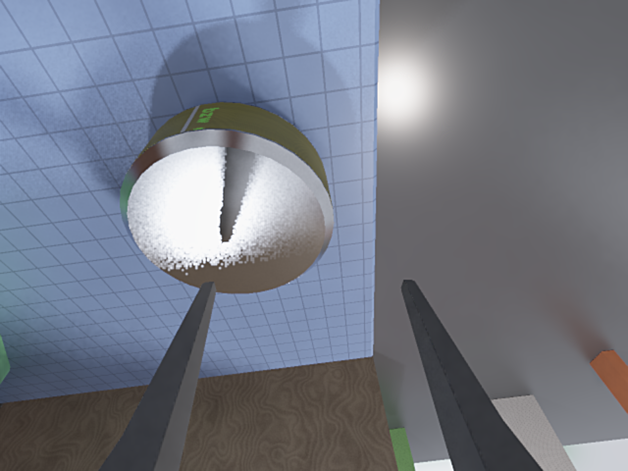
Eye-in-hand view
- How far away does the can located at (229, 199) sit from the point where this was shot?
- The camera sees the can located at (229, 199) at a depth of 115 mm.
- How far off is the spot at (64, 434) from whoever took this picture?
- Measured from the camera, the spot at (64, 434) is 348 mm away.
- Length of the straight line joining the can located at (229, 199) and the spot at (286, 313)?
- The spot at (286, 313) lies at a distance from the can located at (229, 199) of about 131 mm.
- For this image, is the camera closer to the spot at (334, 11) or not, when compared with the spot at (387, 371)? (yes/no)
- Yes.
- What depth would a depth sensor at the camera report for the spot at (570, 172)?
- The photo places the spot at (570, 172) at a depth of 1001 mm.
